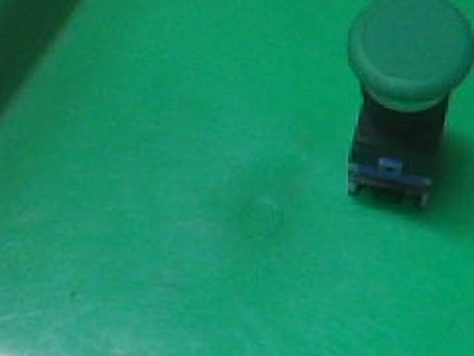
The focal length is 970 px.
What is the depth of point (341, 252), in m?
0.345
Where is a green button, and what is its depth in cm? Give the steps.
Position in the image: (410, 40)
Endpoints: (366, 91), (451, 6)
Size in the image = √((451 − 366)² + (91 − 6)²) = 120 px
Real size ≈ 3.8 cm
Distance from the camera = focal length × real size ÷ size in the image = 970 × 3.8 ÷ 120 = 30.7 cm
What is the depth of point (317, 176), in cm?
35.6
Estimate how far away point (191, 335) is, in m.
0.333
